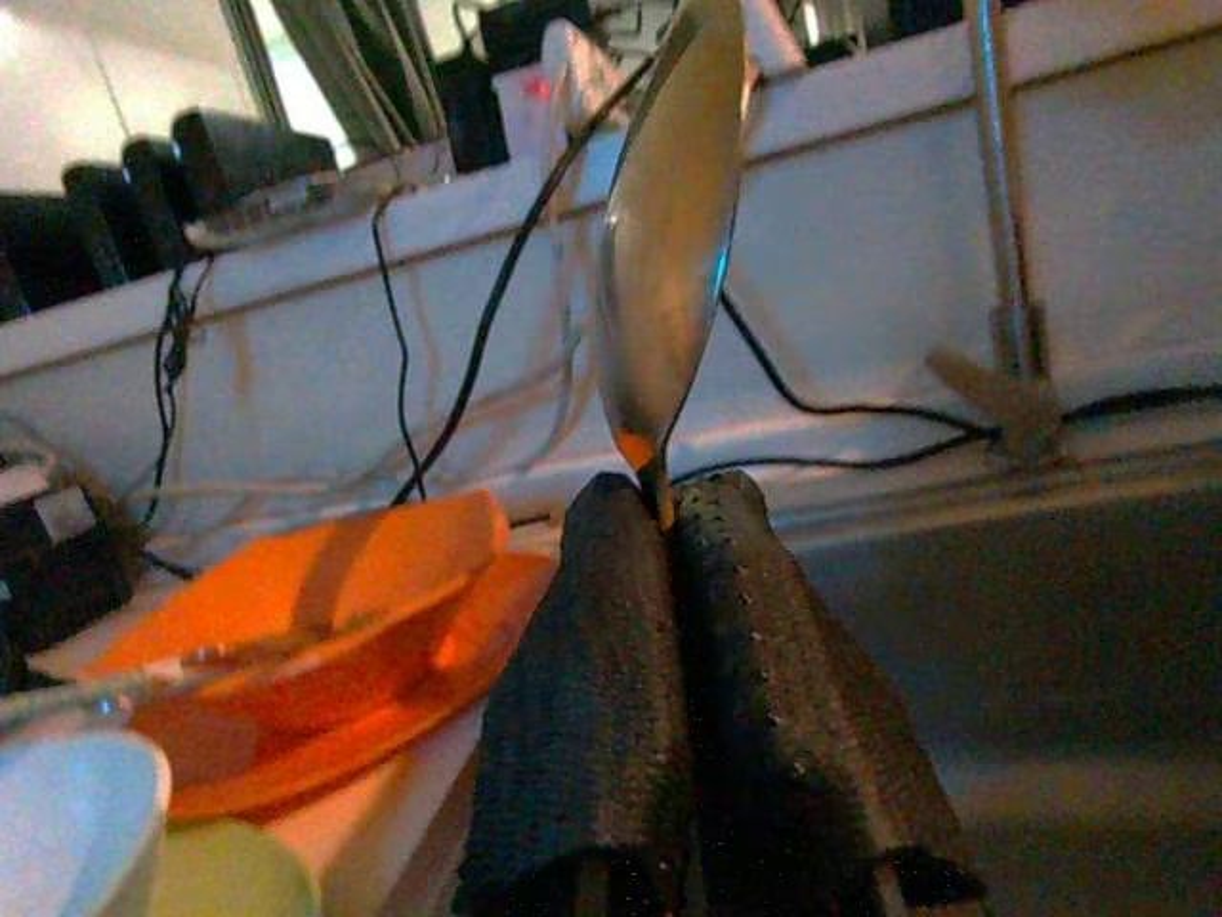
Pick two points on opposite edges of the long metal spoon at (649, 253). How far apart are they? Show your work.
True size ~ 1.8 cm
Opposite edges: (600, 245), (726, 266)
Size in pixels = sqrt((726 - 600)**2 + (266 - 245)**2) = 128 px
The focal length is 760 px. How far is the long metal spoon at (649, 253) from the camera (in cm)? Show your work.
Distance = focal length * true size / size in pixels = 760 * 1.8 / 128 = 10.7 cm
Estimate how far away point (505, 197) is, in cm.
47.5
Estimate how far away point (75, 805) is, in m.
0.233
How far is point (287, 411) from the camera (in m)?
0.564
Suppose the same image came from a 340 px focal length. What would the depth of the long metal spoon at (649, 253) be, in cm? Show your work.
Distance = focal length * true size / size in pixels = 340 * 1.8 / 128 = 4.8 cm
